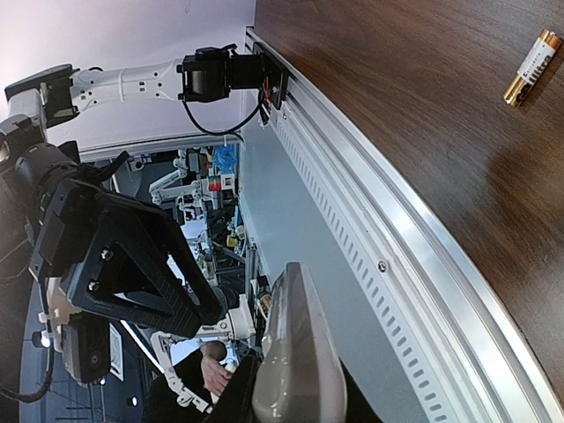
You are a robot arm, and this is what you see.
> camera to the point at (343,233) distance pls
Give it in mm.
Depth: 318mm.
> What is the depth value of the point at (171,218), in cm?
19.5cm or so.
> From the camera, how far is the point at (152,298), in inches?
Approximately 6.7in.
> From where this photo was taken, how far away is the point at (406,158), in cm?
It's roughly 20.7cm from the lens.
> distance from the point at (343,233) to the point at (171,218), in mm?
I get 187mm.
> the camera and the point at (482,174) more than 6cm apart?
Yep
